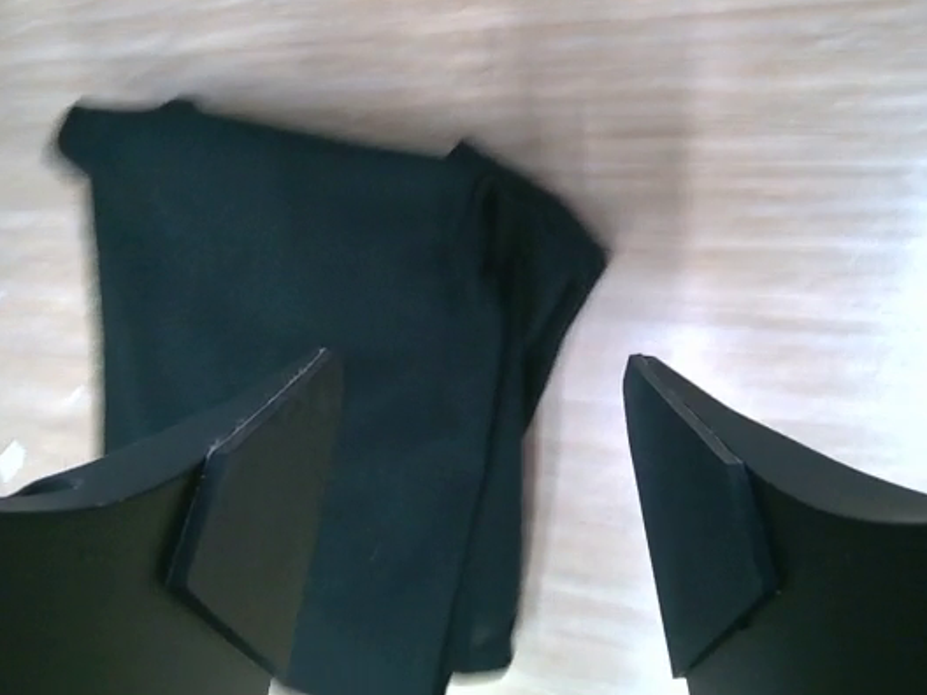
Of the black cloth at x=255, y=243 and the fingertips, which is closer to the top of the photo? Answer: the black cloth at x=255, y=243
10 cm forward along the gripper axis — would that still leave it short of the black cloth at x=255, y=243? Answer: no
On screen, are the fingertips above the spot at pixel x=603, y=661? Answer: yes
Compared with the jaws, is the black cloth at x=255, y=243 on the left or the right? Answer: left
